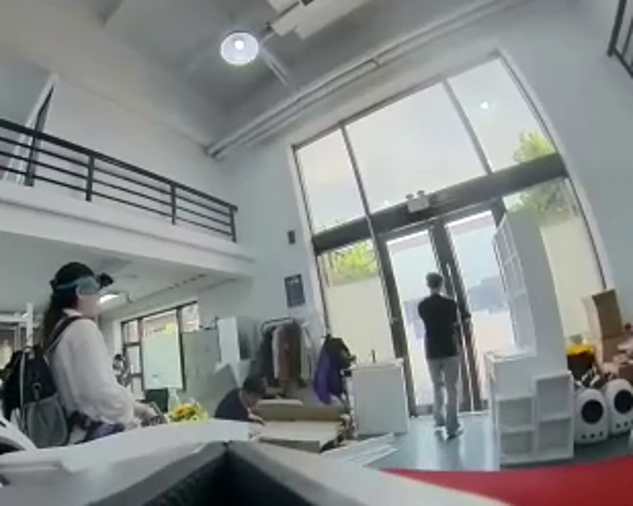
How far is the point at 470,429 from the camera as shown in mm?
2563

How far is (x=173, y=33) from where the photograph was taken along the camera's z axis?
3045 millimetres

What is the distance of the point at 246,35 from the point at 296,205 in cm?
203.9

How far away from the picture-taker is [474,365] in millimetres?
3045

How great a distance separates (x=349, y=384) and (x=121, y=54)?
15.320ft

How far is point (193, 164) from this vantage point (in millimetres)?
3800

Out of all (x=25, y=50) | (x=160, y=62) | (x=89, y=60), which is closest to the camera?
(x=25, y=50)

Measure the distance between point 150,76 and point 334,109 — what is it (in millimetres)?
2358

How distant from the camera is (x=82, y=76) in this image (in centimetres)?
255.0

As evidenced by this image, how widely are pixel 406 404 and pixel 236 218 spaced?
314.4cm

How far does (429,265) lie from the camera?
3449 mm

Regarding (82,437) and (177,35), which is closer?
(82,437)

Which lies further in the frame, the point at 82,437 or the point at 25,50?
the point at 25,50

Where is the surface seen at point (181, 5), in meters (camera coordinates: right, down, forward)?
(-1.322, -2.839, 2.780)

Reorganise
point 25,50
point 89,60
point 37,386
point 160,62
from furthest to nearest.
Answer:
1. point 160,62
2. point 89,60
3. point 25,50
4. point 37,386

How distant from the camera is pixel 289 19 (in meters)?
2.994

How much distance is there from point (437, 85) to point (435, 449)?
149.63 inches

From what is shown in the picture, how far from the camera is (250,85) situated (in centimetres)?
407.0

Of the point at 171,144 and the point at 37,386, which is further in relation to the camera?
the point at 171,144

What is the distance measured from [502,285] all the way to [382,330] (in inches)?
52.15

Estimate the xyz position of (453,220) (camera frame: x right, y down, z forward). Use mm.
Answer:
(1490, -361, 3390)

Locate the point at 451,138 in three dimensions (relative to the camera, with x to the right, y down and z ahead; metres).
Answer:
(1.534, -1.270, 3.425)

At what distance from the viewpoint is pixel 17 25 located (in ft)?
6.280
